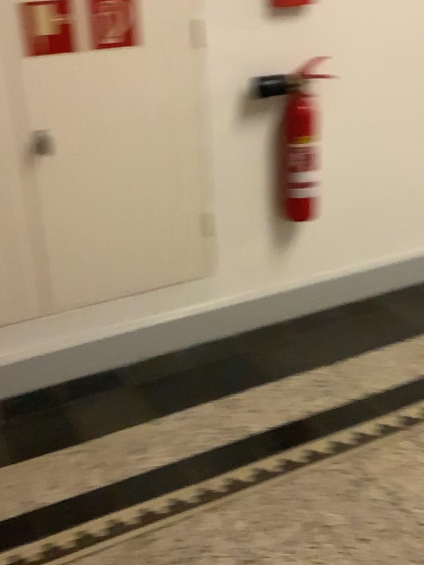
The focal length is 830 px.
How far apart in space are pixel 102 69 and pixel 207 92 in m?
0.32

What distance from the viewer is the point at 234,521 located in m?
2.05

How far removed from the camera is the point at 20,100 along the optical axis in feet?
7.33

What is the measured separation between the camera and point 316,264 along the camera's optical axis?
2809mm

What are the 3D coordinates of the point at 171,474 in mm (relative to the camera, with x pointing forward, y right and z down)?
(2216, -103, 500)

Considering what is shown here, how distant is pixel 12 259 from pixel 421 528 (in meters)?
1.32

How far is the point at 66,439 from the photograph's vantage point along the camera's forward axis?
237 cm

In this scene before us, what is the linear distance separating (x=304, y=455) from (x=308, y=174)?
0.90 metres

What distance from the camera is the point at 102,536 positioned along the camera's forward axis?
2.02 metres

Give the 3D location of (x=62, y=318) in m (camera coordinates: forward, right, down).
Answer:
(2.55, -0.45, 0.11)

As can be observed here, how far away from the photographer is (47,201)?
238 cm

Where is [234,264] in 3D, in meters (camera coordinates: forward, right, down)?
(2.69, 0.07, -0.06)

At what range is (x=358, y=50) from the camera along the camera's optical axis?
2.53m

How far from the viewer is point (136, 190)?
2.46 metres

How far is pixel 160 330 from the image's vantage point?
2675 mm

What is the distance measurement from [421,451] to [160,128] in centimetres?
117
